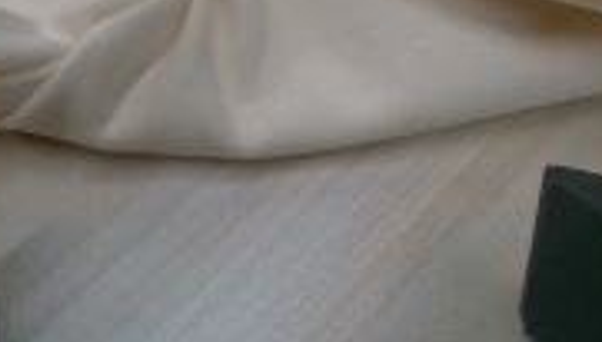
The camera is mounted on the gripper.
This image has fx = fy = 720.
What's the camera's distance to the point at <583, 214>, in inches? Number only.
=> 3.2
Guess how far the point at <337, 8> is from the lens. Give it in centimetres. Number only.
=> 12.3
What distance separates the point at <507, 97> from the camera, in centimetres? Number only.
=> 12.4
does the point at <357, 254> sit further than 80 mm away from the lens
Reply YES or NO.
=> YES
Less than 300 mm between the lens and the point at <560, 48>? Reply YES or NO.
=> YES
